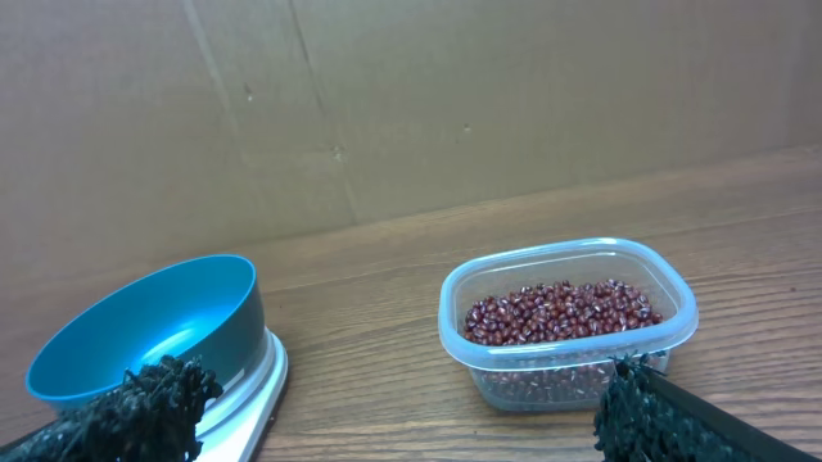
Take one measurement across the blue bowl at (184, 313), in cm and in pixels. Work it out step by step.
Actual size ≈ 16.7 cm
Opposite edges: (43, 348), (262, 312)
Apparent size = sqrt((262 - 43)^2 + (348 - 312)^2) = 222 px
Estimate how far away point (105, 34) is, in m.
0.557
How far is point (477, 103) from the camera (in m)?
0.560
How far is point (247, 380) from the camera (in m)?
0.324
